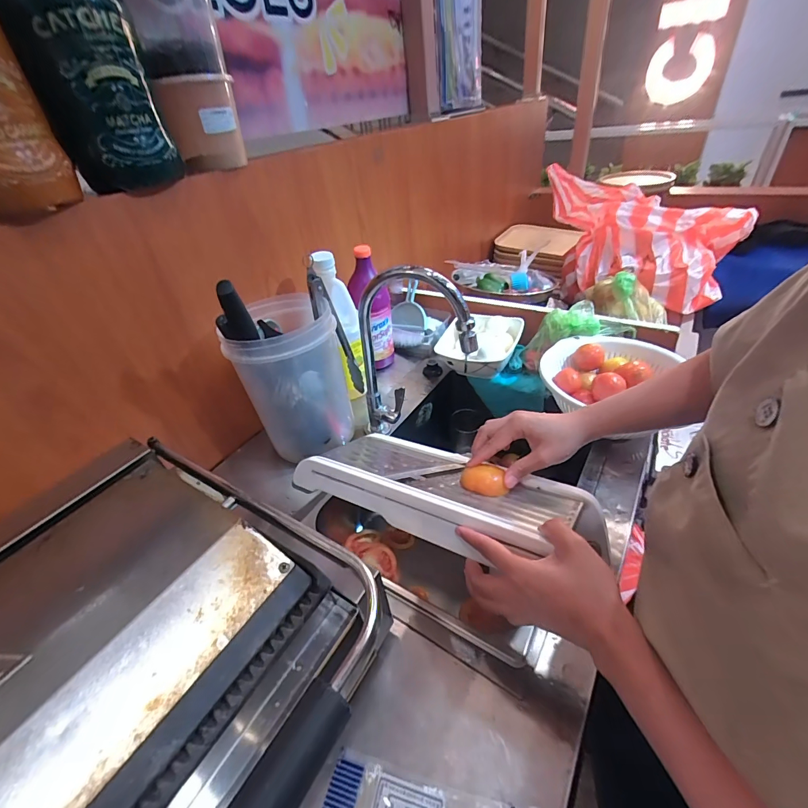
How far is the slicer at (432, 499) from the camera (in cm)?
46.3
